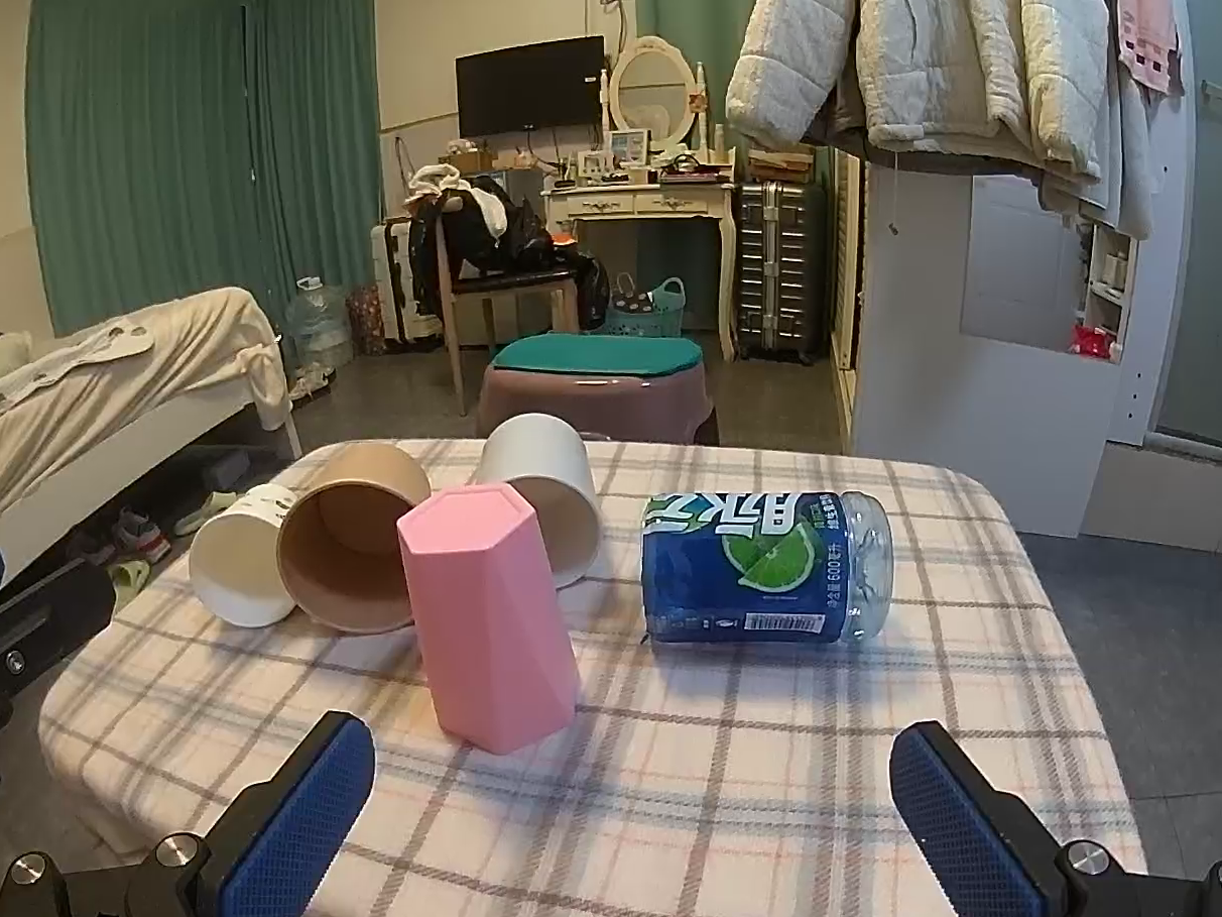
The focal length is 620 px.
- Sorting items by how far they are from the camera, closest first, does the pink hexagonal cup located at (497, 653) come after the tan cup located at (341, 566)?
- no
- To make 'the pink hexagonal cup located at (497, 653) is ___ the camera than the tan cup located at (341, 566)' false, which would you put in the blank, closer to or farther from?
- farther from
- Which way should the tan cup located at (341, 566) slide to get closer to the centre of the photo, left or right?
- right
